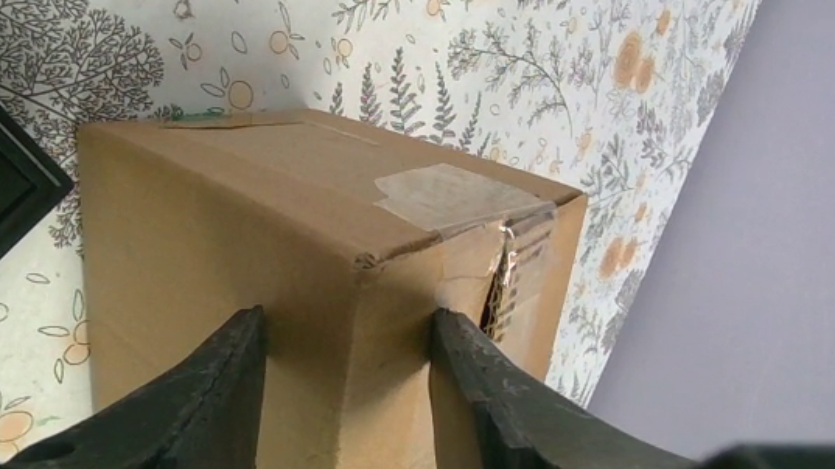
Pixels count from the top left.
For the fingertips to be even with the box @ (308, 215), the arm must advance 0.010 meters.
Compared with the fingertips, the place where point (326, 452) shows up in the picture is lower.
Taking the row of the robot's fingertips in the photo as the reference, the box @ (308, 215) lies above it.
